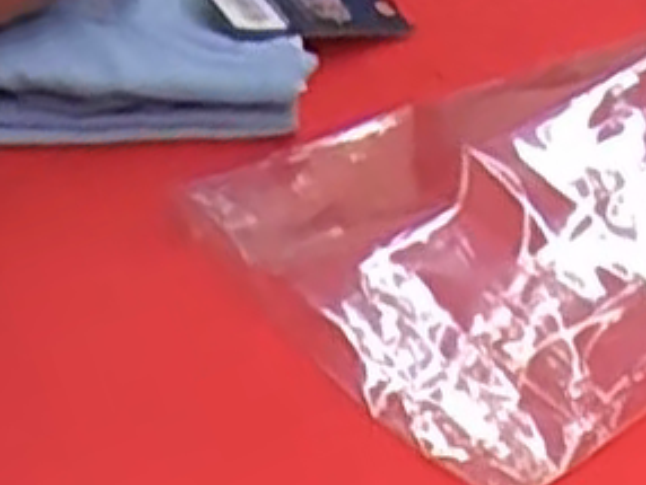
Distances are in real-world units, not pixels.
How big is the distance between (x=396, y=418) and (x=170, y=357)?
9.1 cm

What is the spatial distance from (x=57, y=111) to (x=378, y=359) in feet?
0.670

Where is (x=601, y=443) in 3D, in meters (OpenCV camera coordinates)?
(0.107, 0.077, 0.565)

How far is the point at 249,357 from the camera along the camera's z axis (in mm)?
587

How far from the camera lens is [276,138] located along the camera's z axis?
2.338 ft

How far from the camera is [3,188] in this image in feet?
2.213

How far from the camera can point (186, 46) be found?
0.717 metres

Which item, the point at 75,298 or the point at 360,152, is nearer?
the point at 75,298

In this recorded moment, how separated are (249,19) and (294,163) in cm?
8.3

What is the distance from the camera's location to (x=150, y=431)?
0.548 meters

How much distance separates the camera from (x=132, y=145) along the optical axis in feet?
2.321

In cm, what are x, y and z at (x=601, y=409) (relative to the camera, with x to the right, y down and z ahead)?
(10.9, 6.5, 57.7)

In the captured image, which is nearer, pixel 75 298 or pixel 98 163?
pixel 75 298

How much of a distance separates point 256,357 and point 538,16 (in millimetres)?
309

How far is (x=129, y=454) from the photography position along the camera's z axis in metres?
0.537

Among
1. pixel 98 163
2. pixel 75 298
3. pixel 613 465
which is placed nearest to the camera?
pixel 613 465

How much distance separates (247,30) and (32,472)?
0.902ft

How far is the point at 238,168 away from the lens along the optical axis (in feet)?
2.293

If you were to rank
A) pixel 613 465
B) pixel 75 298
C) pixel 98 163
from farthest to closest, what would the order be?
pixel 98 163 → pixel 75 298 → pixel 613 465

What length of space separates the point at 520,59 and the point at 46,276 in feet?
0.976

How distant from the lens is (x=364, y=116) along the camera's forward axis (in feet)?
2.361

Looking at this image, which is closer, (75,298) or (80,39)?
(75,298)

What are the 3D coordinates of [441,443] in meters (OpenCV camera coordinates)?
(0.046, 0.077, 0.570)
